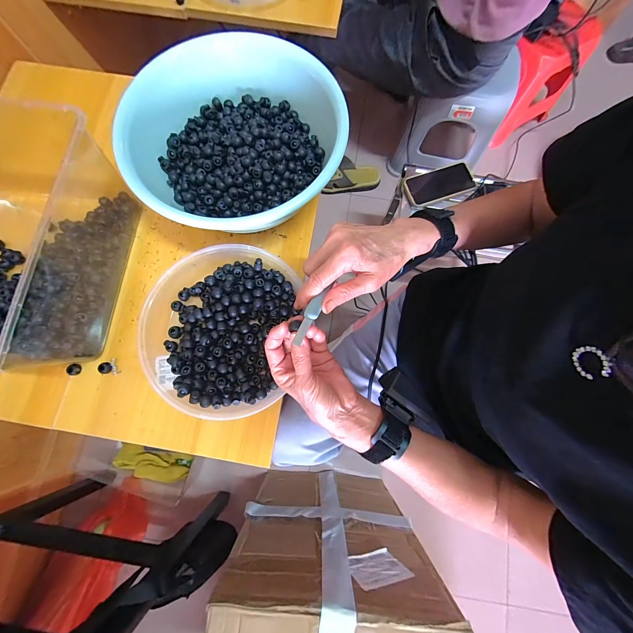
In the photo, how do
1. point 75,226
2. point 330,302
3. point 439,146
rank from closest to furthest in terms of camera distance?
point 330,302 < point 75,226 < point 439,146

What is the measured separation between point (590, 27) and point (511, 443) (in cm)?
127.1

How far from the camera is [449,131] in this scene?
1050mm

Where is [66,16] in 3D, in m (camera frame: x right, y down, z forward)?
(-0.517, -0.619, 0.561)

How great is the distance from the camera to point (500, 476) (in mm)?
288

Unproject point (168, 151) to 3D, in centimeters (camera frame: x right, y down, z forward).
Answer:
(-22.6, -25.2, 41.5)

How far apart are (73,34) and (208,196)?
60.3cm

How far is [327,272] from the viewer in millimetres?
259

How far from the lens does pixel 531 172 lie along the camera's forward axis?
1099 millimetres

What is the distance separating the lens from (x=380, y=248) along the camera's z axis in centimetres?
26.4

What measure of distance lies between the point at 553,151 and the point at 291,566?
62.6 centimetres

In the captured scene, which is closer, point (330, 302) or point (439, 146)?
point (330, 302)

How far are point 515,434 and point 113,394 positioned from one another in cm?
47.4

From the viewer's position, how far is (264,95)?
448 mm

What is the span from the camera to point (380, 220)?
0.996 m

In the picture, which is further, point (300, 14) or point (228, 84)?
point (300, 14)

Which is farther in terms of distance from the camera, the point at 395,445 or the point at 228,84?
the point at 228,84

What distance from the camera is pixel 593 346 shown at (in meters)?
0.170

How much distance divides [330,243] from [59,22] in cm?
82.2

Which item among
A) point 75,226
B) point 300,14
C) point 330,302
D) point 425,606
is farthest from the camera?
point 300,14

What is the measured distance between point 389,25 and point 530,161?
0.786m

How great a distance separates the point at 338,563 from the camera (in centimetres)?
43.6

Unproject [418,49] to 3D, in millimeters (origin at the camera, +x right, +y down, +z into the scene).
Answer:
(246, -647, 659)
